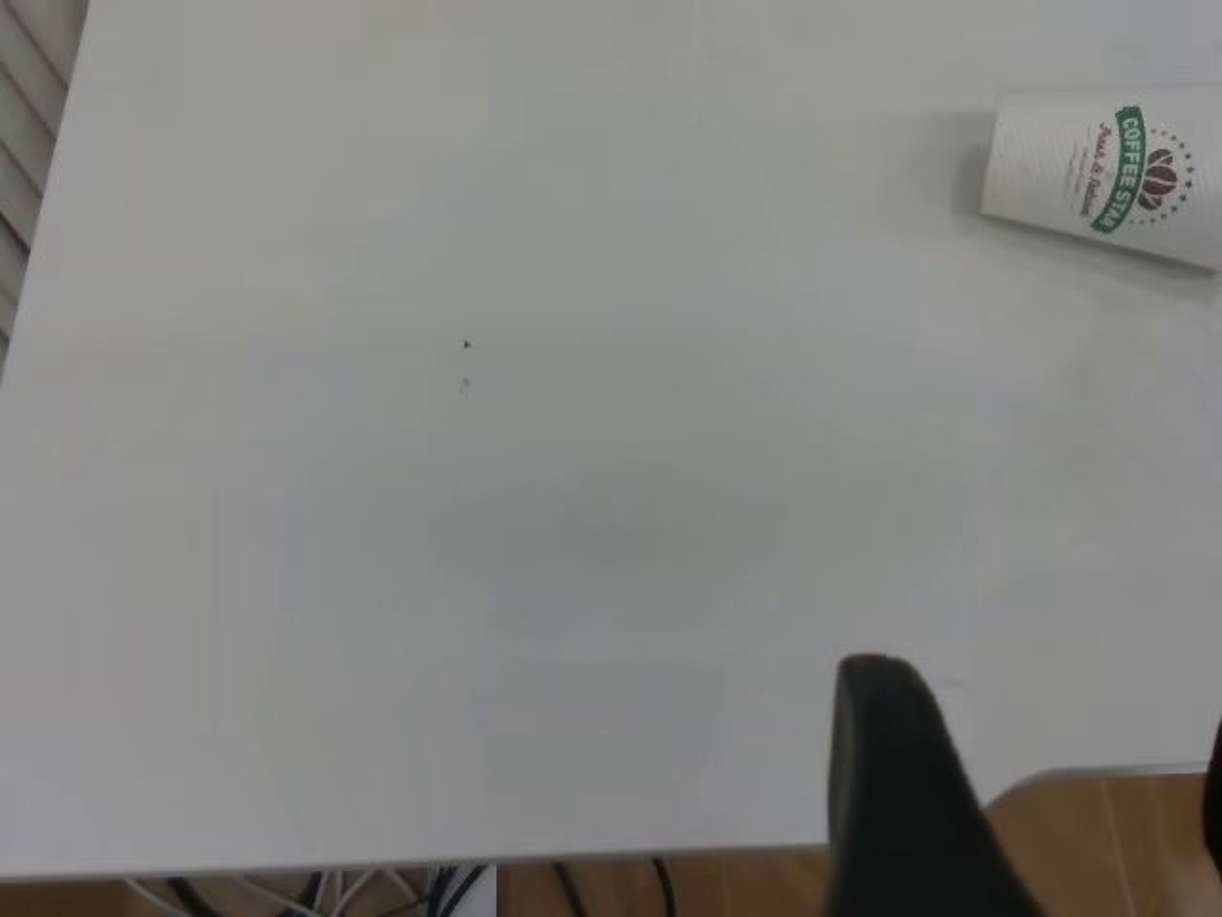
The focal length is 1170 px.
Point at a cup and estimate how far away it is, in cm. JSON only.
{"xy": [1106, 174], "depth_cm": 51.9}
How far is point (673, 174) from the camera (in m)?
0.602
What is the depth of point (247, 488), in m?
0.524
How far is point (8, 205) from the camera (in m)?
0.812
